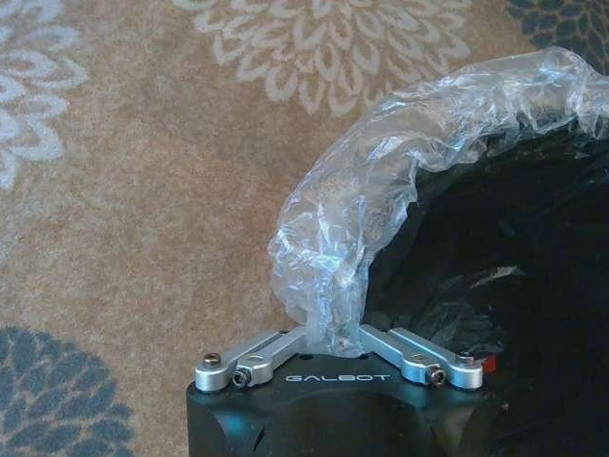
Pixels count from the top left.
Depth order question: does the surface at column 165, row 395 come after the surface at column 180, row 148 going away from the camera? Reply YES or NO.
Answer:
NO
Give the 3D distance separating the surface at column 73, row 440 and the surface at column 165, row 395. Answer in cm.
Answer:
Roughly 9.0 cm in a straight line.
For the surface at column 146, row 256 and the surface at column 526, row 46, whose distance to the camera is larger?
Answer:
The surface at column 526, row 46 is farther.
what depth is the surface at column 4, row 303 at
Answer in cm.
Answer:
That's 37.7 cm.
How far would I have to move to get from the surface at column 127, row 266 to the surface at column 146, row 256 in a straight line (cm)?
Answer:
Roughly 2.2 cm in a straight line.
How long would a straight line from the surface at column 180, row 148 to the surface at column 4, row 303 be (cm)?
Answer:
My estimate is 24.2 cm.
